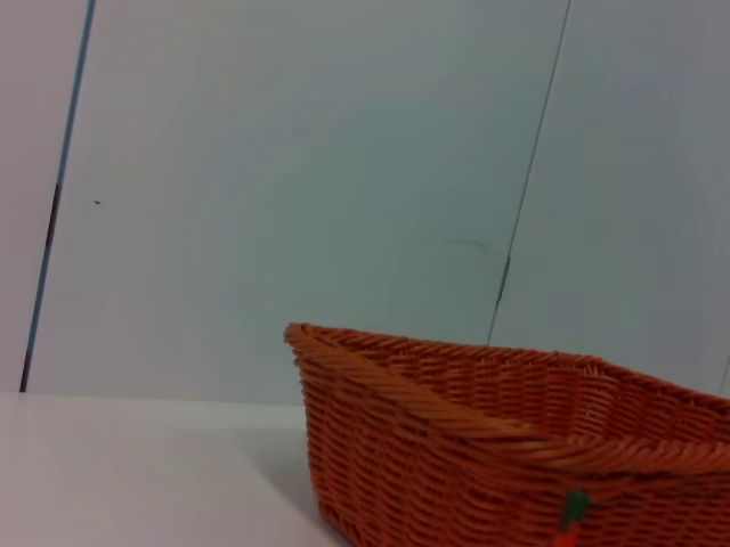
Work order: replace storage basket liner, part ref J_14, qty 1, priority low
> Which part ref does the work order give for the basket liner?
J_14
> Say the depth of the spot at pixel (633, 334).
Approximately 706 mm.
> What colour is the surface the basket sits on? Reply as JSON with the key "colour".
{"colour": "white"}
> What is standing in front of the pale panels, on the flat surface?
A woven basket
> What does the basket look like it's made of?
It seems to be made of woven wicker or a wicker-like material.
